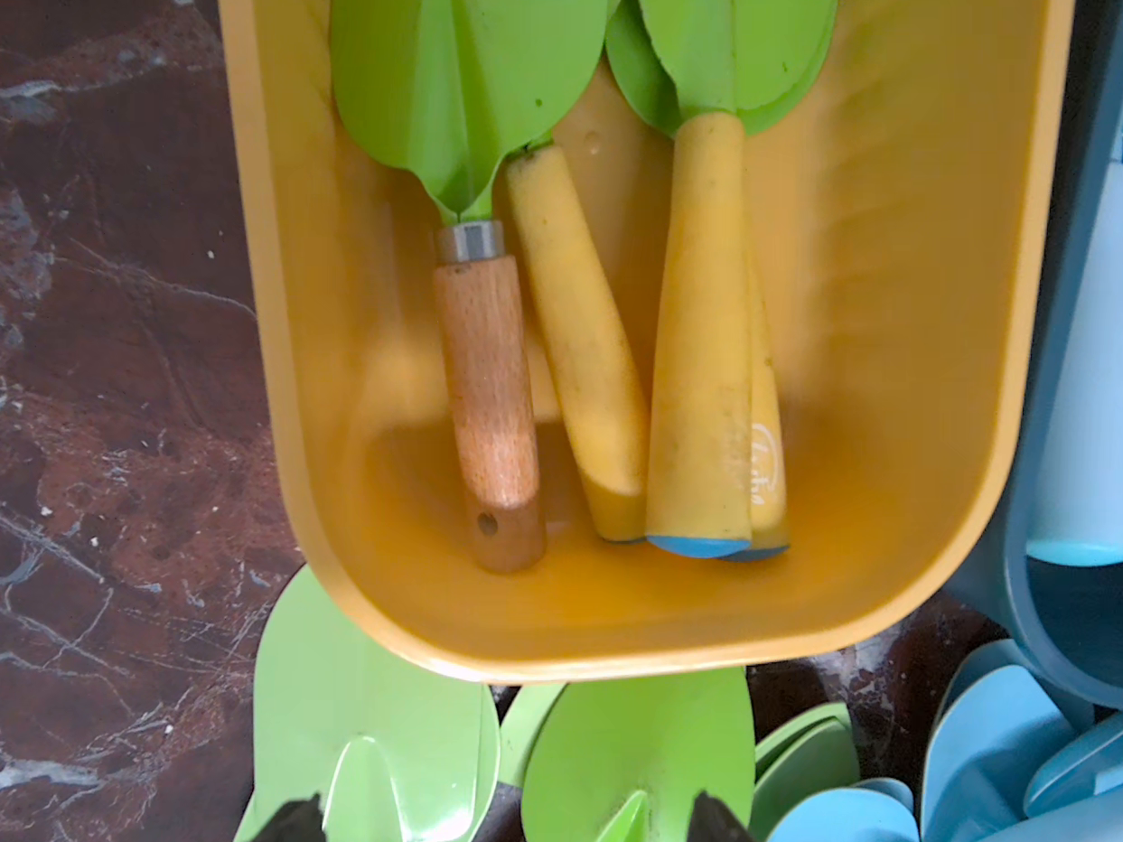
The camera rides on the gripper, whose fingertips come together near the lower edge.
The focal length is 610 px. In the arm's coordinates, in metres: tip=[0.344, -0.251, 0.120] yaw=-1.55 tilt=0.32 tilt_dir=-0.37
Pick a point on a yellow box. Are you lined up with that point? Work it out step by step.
Yellow box: pixel (955, 397)
Where the gripper would land: (480, 697)
Error right in the image: about 0.119 m
Error up in the image: about 0.060 m
Image right, in the arm's axes = (cos(yaw), sin(yaw)) = (cos(-1.55), sin(-1.55)) = (0.021, -1.000)
Image up, in the arm's axes = (-sin(yaw), cos(yaw)) = (1.000, 0.021)
Move = error right * image right + error up * image up = 0.119 * (0.021, -1.000) + 0.060 * (1.000, 0.021) = (0.062, -0.118) m
Target = tip + move = (0.344, -0.251) + (0.062, -0.118) = (0.406, -0.369) m
Distance to move = sqrt(0.062^2 + (-0.118)^2) = 0.133 m
Lined up (within 0.02 m)? 0.133 >= 0.02, so no
